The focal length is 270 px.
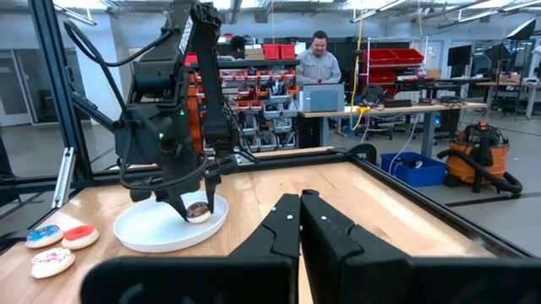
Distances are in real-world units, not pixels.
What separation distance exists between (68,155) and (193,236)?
0.46m

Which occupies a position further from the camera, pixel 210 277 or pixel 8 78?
pixel 8 78

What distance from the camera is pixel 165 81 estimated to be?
39.8cm

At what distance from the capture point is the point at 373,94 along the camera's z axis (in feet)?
7.86

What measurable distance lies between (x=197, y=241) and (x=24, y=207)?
2.89 m

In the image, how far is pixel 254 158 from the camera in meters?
0.80

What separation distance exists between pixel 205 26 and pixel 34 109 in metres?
5.53

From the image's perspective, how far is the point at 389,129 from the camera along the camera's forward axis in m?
4.04

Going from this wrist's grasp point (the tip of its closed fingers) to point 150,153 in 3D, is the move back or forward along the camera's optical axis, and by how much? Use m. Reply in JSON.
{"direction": "forward", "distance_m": 0.254}

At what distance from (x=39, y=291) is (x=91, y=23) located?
5.58 meters

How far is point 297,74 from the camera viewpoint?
253.1cm

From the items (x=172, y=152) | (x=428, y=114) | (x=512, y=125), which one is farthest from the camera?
(x=512, y=125)

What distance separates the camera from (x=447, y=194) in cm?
220.1

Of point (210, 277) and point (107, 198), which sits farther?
point (107, 198)

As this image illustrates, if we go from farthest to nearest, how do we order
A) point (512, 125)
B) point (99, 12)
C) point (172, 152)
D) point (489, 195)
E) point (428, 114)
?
point (99, 12) → point (512, 125) → point (428, 114) → point (489, 195) → point (172, 152)

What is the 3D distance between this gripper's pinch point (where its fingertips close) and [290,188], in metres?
0.54

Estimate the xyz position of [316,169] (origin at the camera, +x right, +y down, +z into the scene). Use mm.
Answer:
(124, 46, 764)

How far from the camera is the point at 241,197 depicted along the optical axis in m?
0.60

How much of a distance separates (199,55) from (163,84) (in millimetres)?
262

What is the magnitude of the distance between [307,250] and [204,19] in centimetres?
58.8

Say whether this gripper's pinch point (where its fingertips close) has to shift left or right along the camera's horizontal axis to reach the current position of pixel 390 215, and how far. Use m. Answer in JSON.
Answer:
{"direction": "right", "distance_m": 0.204}

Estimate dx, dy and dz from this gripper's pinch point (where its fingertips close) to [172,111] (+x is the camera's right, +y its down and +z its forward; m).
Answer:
(-0.157, -0.079, 0.292)

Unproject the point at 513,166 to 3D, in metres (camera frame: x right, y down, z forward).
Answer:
(2.426, 0.140, 2.710)

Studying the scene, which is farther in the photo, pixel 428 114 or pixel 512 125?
pixel 512 125

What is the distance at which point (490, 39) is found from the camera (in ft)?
16.29

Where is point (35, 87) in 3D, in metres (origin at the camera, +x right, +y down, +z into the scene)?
(-3.961, -1.095, 4.502)

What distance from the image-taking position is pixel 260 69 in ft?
7.93
